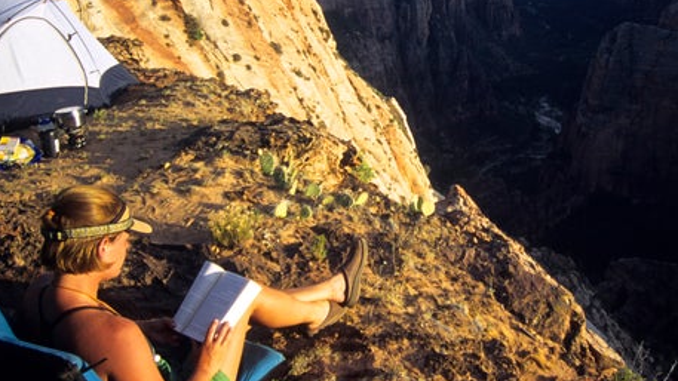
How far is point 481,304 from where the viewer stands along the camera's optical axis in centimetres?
500

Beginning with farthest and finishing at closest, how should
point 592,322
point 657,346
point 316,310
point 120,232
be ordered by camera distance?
point 657,346 → point 592,322 → point 316,310 → point 120,232

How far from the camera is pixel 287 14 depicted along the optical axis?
71.7ft

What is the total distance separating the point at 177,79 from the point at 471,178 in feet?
94.8

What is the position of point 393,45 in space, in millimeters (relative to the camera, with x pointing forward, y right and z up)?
(46692, 4829, 12633)

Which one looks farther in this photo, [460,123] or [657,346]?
[460,123]

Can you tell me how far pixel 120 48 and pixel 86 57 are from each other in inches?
145

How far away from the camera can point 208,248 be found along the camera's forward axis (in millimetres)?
4953

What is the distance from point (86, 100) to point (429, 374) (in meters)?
7.85

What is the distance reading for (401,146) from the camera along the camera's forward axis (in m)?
24.7

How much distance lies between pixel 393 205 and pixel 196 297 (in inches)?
142

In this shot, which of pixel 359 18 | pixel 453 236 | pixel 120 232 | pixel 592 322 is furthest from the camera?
pixel 359 18

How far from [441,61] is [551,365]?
4707 centimetres

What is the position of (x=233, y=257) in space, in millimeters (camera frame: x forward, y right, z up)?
(4817, -839, -535)

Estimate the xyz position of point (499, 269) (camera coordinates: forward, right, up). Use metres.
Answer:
(5.68, 1.69, -0.82)

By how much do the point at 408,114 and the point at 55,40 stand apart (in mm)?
38288

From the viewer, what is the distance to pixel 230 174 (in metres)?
6.76

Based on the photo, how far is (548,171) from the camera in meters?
35.5

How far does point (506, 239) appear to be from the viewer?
6.63 meters

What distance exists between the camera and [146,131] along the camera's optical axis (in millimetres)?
8645

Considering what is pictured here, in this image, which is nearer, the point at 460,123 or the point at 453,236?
the point at 453,236

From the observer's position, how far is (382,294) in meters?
4.71

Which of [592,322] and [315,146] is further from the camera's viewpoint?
[592,322]
